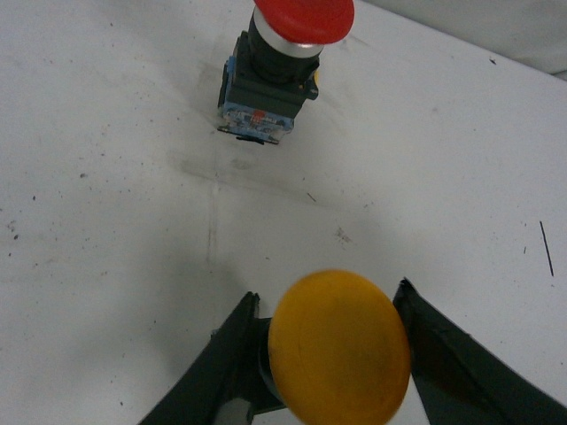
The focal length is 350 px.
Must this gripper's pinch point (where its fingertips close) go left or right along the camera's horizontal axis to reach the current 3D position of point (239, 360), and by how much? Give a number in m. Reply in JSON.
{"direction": "left", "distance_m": 0.018}

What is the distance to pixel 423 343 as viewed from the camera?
0.08m

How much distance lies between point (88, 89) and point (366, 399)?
0.546ft

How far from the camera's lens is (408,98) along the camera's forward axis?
0.757ft

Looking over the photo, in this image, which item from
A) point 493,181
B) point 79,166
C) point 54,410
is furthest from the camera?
point 493,181

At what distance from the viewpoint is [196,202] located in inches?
6.30

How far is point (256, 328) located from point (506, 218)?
0.21 m

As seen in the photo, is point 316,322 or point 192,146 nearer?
point 316,322

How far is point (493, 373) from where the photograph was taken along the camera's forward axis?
0.07 meters

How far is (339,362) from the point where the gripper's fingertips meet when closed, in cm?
2.6

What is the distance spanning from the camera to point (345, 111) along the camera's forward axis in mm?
208

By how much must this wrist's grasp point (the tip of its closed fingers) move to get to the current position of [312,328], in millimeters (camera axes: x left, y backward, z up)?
(2, 22, -2)

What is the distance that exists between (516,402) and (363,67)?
0.21 m

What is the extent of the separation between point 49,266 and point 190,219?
56 mm

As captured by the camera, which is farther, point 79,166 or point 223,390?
point 79,166

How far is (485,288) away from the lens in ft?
0.67

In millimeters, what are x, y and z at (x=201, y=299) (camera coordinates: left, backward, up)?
(35, -148, -35)

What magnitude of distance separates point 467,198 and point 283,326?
0.611ft

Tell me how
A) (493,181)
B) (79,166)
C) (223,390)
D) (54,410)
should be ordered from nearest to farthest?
(223,390) < (54,410) < (79,166) < (493,181)

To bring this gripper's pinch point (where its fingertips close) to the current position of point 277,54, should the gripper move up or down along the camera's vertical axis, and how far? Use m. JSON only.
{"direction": "up", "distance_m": 0.081}

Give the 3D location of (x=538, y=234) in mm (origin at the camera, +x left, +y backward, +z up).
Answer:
(-170, -235, -12)

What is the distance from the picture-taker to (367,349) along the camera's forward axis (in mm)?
78

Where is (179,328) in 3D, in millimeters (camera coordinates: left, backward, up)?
(42, -141, -45)

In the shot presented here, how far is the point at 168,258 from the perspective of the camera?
148mm

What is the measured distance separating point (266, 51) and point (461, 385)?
118 mm

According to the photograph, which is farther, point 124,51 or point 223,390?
point 124,51

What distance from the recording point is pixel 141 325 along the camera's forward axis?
0.449 feet
